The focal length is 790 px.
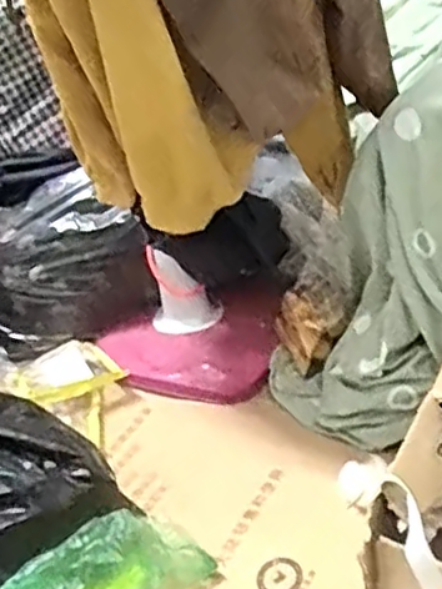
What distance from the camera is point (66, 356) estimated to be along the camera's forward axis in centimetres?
154.8

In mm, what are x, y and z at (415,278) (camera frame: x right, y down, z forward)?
(302, -24, 1206)

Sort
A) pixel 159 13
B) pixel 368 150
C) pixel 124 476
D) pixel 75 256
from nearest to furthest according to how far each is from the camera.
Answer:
pixel 159 13
pixel 368 150
pixel 124 476
pixel 75 256

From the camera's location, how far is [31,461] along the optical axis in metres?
1.136

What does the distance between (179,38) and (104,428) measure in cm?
73.0

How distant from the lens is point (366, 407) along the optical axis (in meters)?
1.267

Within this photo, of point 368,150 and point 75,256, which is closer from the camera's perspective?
point 368,150

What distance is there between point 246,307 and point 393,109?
0.558 m

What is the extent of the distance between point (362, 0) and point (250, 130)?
25.8 centimetres

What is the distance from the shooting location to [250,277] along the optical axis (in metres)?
1.537

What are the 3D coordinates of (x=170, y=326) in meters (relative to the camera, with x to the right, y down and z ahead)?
(-0.100, 0.062, 1.607)

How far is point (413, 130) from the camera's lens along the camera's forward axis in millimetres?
1127

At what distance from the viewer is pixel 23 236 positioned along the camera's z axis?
154.8 centimetres

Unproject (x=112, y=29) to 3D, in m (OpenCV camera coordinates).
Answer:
(-0.150, -0.367, 1.076)

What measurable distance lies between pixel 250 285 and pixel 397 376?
1.322 ft

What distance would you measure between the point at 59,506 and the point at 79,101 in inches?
23.13

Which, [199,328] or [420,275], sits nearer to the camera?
[420,275]

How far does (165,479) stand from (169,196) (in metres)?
0.455

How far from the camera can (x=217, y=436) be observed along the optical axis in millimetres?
1427

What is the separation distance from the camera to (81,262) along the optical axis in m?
1.533

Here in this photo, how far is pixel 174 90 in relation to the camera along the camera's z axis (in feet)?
3.651

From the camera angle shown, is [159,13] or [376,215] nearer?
[159,13]

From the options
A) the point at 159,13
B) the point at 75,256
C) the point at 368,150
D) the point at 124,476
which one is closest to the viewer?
the point at 159,13
